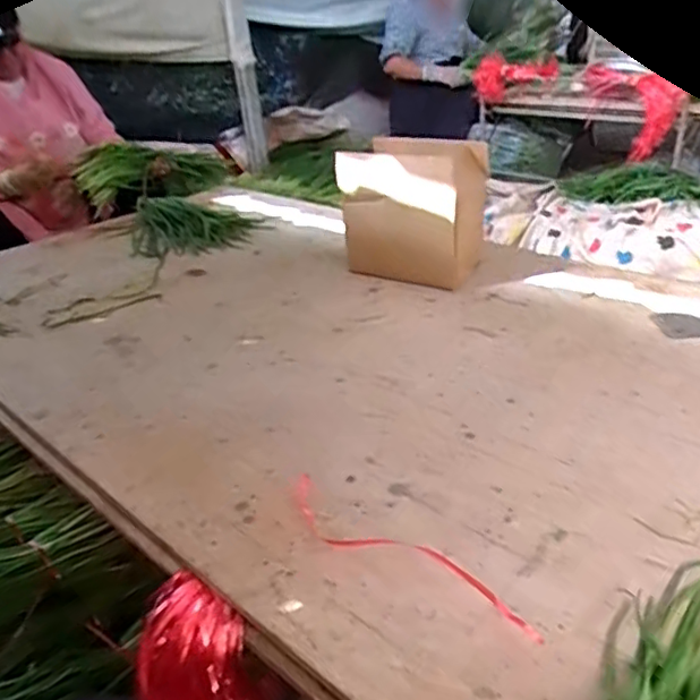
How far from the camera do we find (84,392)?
36.80 inches

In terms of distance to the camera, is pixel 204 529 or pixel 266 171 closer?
pixel 204 529

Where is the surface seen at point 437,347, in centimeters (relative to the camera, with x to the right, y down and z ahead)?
(12.7, -0.4, 95.9)

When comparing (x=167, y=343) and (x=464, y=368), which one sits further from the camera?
(x=167, y=343)

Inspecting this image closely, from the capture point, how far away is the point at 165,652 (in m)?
0.588

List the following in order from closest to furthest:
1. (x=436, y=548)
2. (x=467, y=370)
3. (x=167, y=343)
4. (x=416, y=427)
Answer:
(x=436, y=548)
(x=416, y=427)
(x=467, y=370)
(x=167, y=343)

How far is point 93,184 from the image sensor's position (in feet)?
5.514

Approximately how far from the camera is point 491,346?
952 mm

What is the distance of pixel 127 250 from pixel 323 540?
0.969 metres

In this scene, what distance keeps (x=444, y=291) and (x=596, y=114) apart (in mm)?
1608

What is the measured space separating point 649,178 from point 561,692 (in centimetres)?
163.5

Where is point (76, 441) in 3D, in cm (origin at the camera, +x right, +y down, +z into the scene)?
(-33.8, 11.3, 81.7)

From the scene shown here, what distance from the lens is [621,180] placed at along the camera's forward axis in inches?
71.45

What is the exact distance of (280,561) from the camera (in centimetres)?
61.5

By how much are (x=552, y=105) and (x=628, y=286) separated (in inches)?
61.53

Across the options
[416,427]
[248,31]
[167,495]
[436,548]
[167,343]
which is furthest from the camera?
[248,31]

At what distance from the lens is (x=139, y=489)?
0.732 metres

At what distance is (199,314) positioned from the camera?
3.677 ft

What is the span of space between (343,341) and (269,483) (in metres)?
0.353

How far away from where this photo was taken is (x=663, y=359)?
0.880 meters

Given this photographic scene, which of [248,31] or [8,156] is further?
[248,31]

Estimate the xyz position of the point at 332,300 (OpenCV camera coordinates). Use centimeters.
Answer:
(-3.0, -8.4, 113.0)

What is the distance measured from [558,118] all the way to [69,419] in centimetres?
228.2
